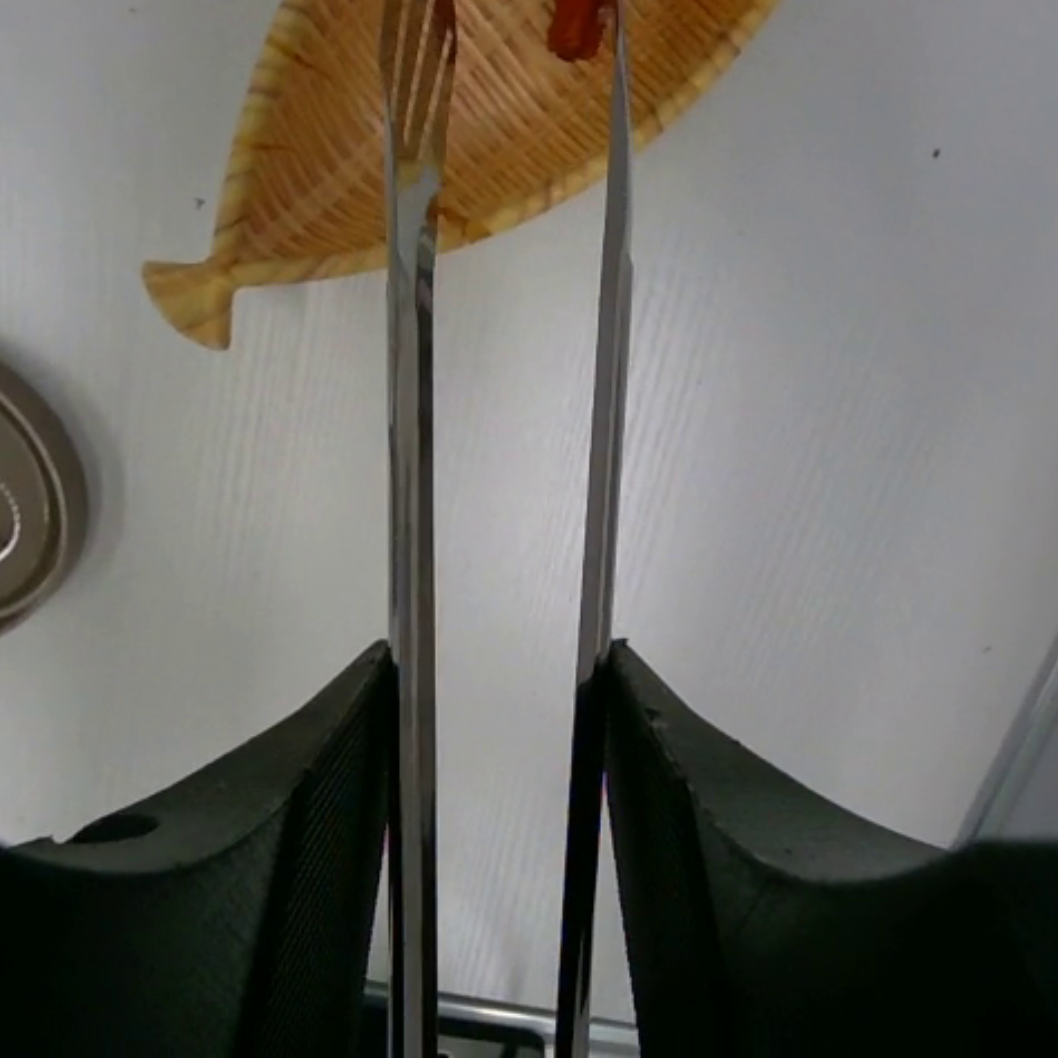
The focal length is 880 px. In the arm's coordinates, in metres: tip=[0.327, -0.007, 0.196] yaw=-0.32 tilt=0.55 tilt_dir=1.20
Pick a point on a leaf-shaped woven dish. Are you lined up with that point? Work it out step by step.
Leaf-shaped woven dish: at (302, 199)
Where the gripper would land: (486, 427)
Gap right in the picture ≈ -0.057 m
Gap up in the picture ≈ 0.077 m
Picture right, in the arm's axes = (cos(yaw), sin(yaw)) = (cos(-0.32), sin(-0.32)) = (0.949, -0.315)
Picture up, in the arm's axes = (-sin(yaw), cos(yaw)) = (0.315, 0.949)
Move = gap right × picture right + gap up × picture up = -0.057 × (0.949, -0.315) + 0.077 × (0.315, 0.949) = (-0.030, 0.091) m
Goal = tip + move = (0.327, -0.007) + (-0.030, 0.091) = (0.297, 0.084) m
Length of the move = √((-0.030)² + 0.091²) = 0.096 m
Lined up (within 0.02 m)? 0.096 ≥ 0.02, so no
